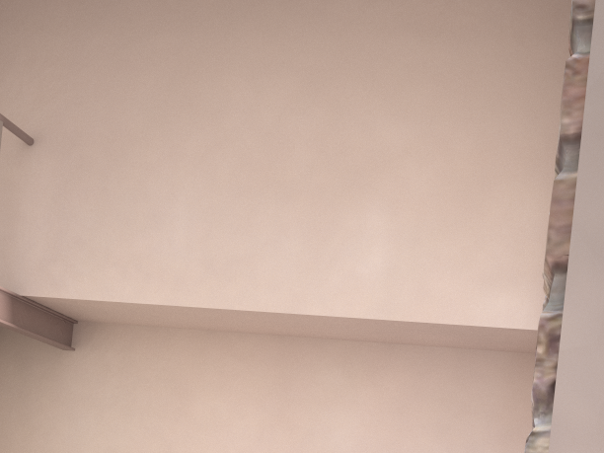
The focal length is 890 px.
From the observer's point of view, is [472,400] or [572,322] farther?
[472,400]

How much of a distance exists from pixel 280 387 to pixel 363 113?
1761 mm

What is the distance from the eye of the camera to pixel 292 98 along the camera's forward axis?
5.81 m

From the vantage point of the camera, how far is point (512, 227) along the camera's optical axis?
5227 millimetres

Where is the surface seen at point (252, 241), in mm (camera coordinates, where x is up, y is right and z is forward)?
(-93, -294, 5601)

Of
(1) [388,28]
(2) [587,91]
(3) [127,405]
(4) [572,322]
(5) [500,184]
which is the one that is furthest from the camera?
(3) [127,405]

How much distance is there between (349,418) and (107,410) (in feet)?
5.61

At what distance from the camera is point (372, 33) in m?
5.80

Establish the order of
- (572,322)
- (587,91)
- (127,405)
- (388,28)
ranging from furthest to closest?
(127,405) > (388,28) > (587,91) > (572,322)

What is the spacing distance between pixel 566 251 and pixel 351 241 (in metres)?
4.89

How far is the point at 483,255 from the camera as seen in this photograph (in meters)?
5.22

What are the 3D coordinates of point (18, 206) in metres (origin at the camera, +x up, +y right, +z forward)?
(0.08, -1.75, 6.07)

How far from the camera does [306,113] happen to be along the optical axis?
576 centimetres

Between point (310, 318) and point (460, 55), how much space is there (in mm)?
1704

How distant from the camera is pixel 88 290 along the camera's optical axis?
19.0 feet

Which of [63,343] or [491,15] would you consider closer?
[491,15]

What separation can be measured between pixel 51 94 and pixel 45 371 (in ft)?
5.81

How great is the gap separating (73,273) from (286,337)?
137cm

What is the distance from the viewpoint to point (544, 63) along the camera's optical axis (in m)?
5.48

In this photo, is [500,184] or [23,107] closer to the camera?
[500,184]

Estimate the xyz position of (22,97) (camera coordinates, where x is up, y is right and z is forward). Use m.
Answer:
(0.73, -1.71, 6.28)

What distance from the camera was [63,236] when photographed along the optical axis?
19.5ft

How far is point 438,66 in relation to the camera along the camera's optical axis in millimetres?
5635
